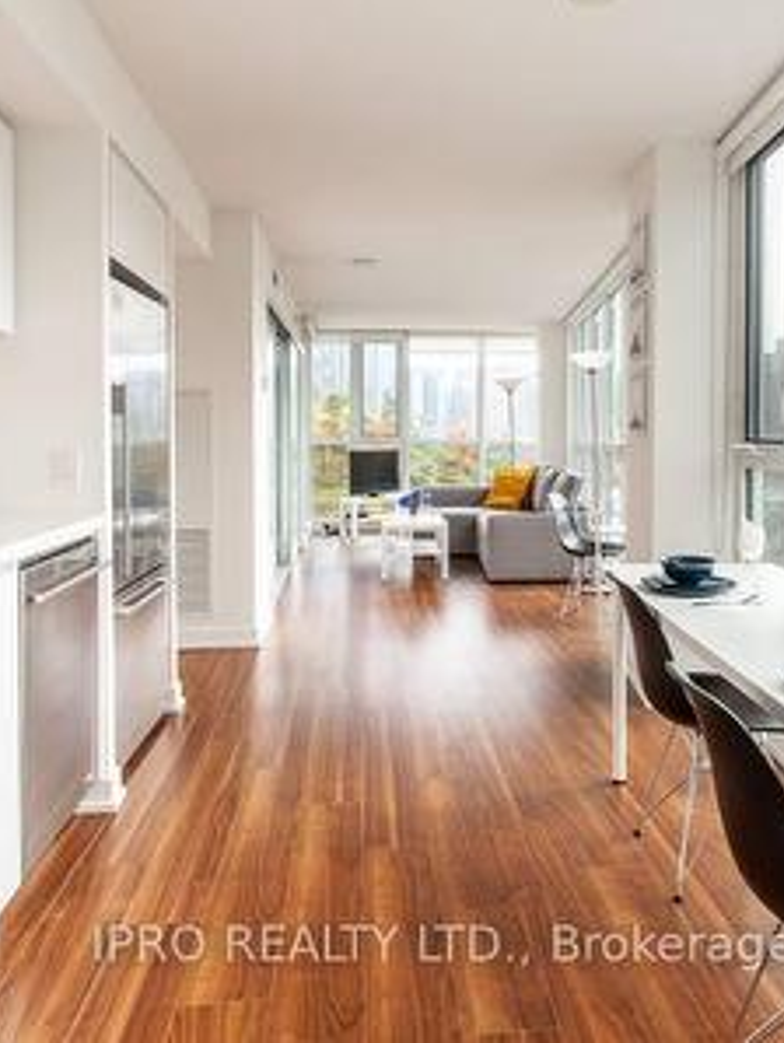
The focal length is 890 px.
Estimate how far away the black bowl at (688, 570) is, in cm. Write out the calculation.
Opposite edges: (662, 569), (715, 571)
Actual span ≈ 16.3 cm
Span in the image = √((715 − 662)² + (571 − 569)²) = 53 px
Distance = focal length × actual span / span in the image = 890 × 16.3 / 53 = 273.7 cm
